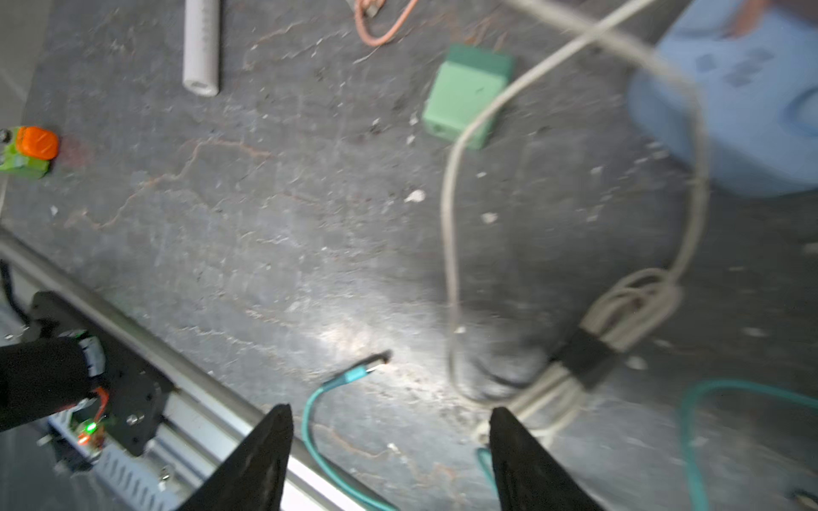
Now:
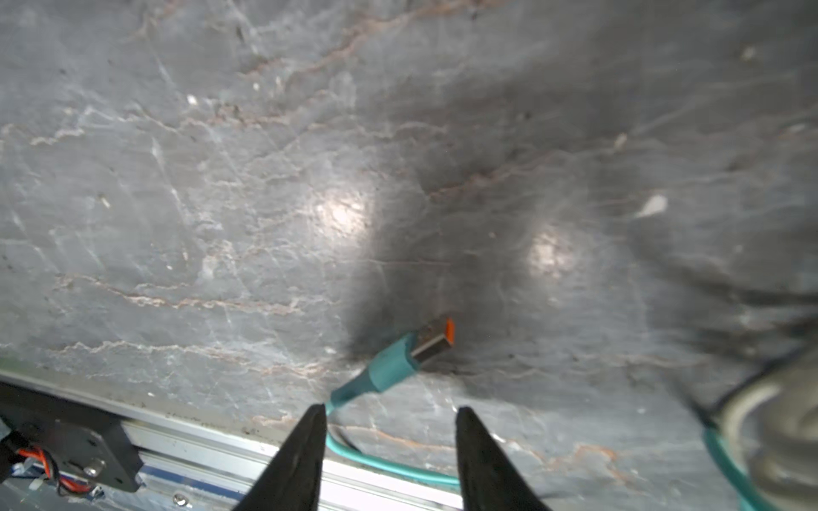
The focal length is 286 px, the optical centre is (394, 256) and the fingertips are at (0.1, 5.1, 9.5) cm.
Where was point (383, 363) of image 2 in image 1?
[351, 378]
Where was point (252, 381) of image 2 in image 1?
[278, 376]
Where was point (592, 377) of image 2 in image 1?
[442, 411]
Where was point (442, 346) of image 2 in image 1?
[379, 375]
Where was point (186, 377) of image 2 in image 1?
[241, 365]
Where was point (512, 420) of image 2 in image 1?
[405, 436]
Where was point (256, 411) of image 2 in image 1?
[267, 400]
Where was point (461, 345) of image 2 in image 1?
[387, 377]
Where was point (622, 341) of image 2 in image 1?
[454, 391]
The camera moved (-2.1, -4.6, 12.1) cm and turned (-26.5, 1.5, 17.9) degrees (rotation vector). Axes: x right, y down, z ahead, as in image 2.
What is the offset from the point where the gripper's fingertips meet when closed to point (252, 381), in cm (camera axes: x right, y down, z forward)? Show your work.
Same point in image 1: (278, 376)
Lens distortion: small
Corrected for the turn = (278, 376) rotated by (26.5, -1.5, -17.9) degrees = (301, 267)
Disparity in y = 267 − 381 = -114 px
Pixels from centre = 267 − 256 = 11 px
Depth = (focal length × move down − pixels from centre × move ahead) / disparity = (286 × (-4.6) − 11 × 12.1) / (-114) = (-1315.6 − 133.1) / (-114) = -1448.7 / (-114) = 12.7 cm
Right of the camera ≈ -6.3 cm
Down from the camera ≈ 5.2 cm
From the fingertips = (right, down, depth) − fingertips = (-6.3, 5.2, 12.7) − (0.1, 5.1, 9.5) = (-6.4, 0.1, 3.2) cm
Would closing now pinch that exact spot? no
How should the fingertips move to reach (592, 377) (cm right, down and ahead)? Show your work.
Same point in image 1: (442, 411)
Lens distortion: small
Corrected for the turn = (442, 411) rotated by (26.5, -1.5, -17.9) degrees = (450, 249)
Disparity in x = 450 − 592 = -142 px
Pixels from centre = 450 − 394 = 56 px
Depth = (focal length × move right − pixels from centre × move ahead) / disparity = (286 × (-2.1) − 56 × 12.1) / (-142) = (-600.6 − 677.6) / (-142) = -1278.2 / (-142) = 9.0 cm
Right of the camera ≈ 6.3 cm
Down from the camera ≈ 3.6 cm
From the fingertips = (right, down, depth) − fingertips = (6.3, 3.6, 9.0) − (0.1, 5.1, 9.5) = (6.2, -1.5, -0.5) cm
Would closing now pinch that exact spot? no
